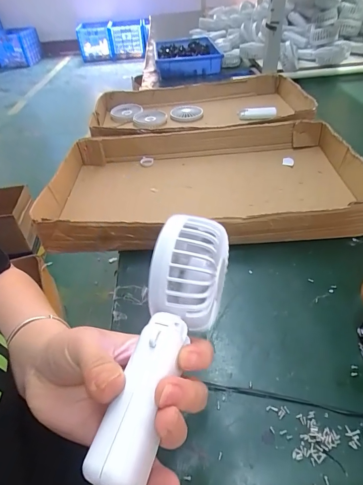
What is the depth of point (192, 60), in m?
1.141
